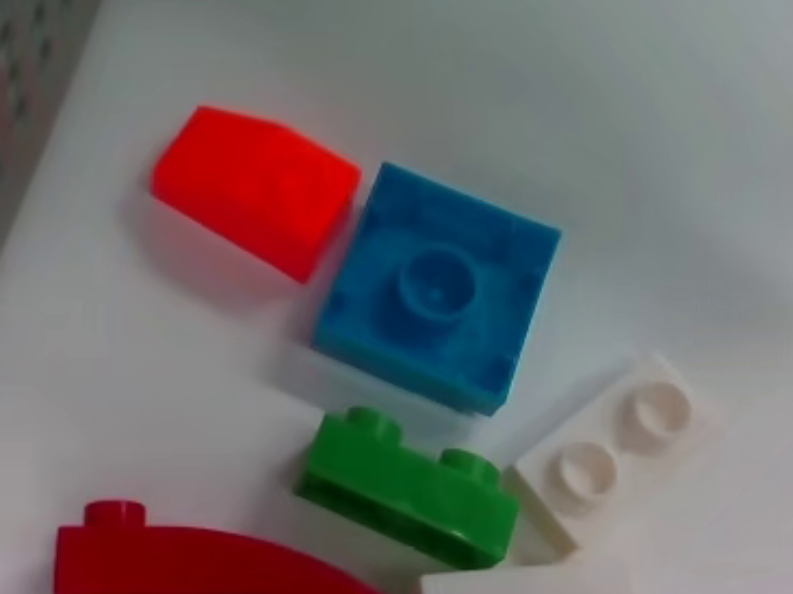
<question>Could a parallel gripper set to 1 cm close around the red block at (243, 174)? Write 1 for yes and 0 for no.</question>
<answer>0</answer>
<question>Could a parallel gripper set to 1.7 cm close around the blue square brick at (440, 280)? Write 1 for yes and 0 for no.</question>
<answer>0</answer>
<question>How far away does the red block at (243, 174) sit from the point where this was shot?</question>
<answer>The red block at (243, 174) sits 21.5 cm from the camera.</answer>
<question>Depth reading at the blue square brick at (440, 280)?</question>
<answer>In camera coordinates, the blue square brick at (440, 280) has a depth of 21.6 cm.</answer>
